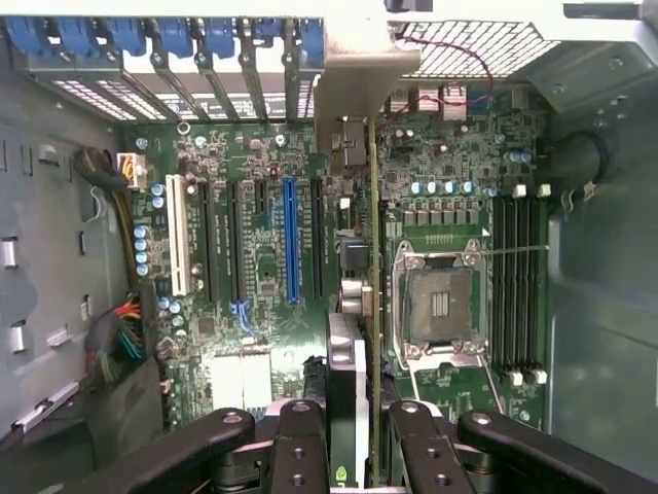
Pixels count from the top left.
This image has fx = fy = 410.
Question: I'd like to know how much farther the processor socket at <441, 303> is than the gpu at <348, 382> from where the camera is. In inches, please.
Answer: 7.9 inches.

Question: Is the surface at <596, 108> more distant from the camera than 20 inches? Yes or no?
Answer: No.

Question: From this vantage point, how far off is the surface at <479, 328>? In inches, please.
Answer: 12.7 inches.

